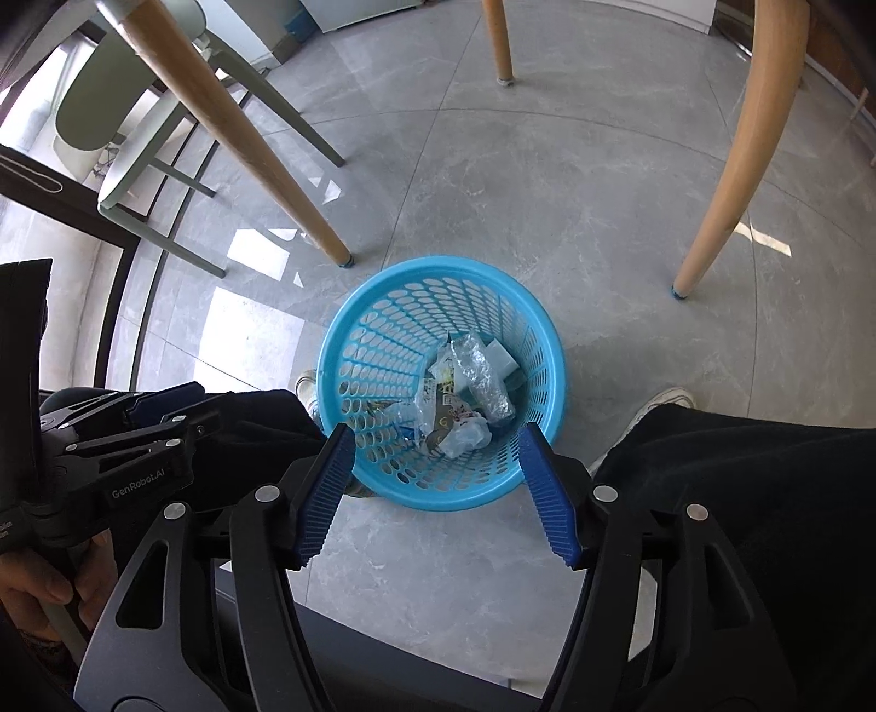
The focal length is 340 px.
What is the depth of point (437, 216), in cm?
64.7
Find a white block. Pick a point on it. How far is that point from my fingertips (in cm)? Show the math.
Where the fingertips would meet: pixel (438, 440), depth ~ 12.9 cm
White block: pixel (501, 353), depth ~ 50.9 cm
Ahead = object depth - fingertip depth = 50.9 - 12.9 = 38.0 cm
Right of the fingertips ~ 10.0 cm
Down from the fingertips ~ -2.7 cm
Straight-line distance = sqrt(ahead**2 + right**2 + down**2) = sqrt(38.0**2 + 10.0**2 + (-2.7)**2) = 39.4 cm
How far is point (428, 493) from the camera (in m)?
0.330
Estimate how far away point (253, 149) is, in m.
0.314
